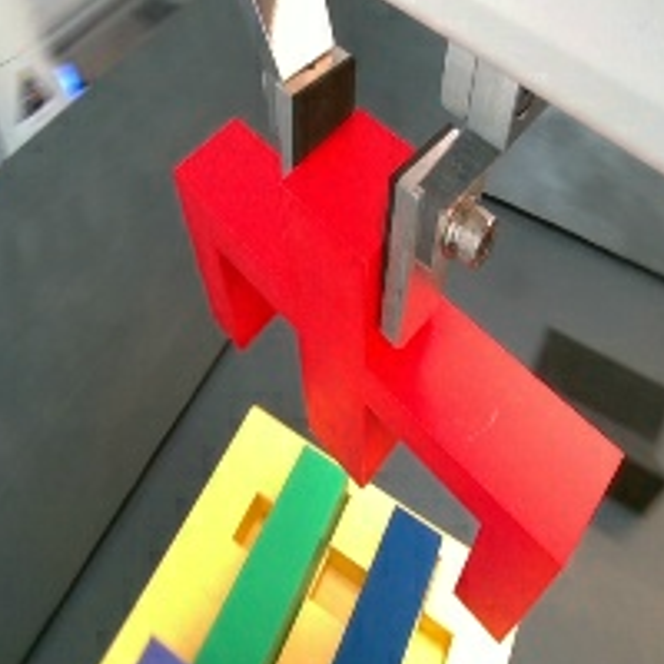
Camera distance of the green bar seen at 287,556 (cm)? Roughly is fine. 34 cm
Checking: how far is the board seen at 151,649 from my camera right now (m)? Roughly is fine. 0.29 m
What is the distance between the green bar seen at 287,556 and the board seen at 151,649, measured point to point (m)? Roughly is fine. 0.09 m
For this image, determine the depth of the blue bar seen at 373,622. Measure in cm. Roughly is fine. 32 cm
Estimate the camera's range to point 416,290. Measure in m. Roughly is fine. 0.14 m
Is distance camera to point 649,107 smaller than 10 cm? Yes
